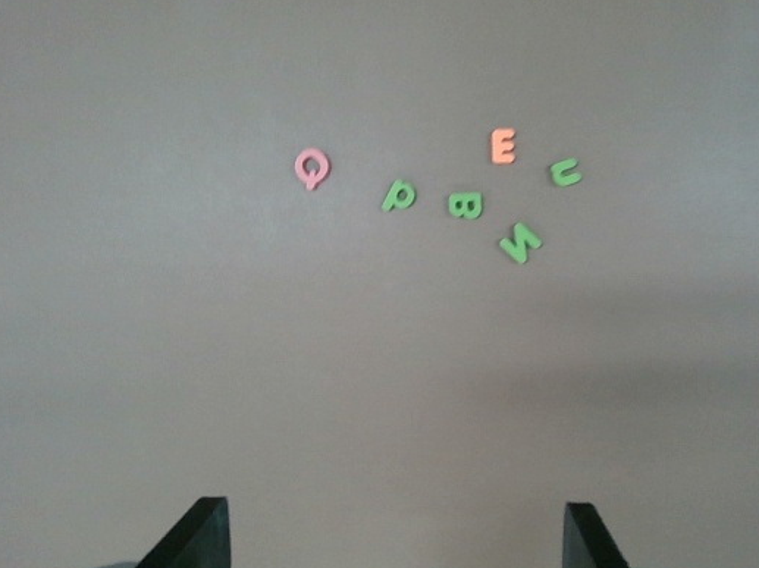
the small green letter at (x=466, y=206) lateral side relative to the gripper = right
wrist-cam vertical offset from the tool axis to the small green letter at (x=466, y=206) (centimetres; count down as positive) = -13.4
forward distance from fingertips along the tool axis to the small green letter at (x=466, y=206) (centimetres) = 41.6
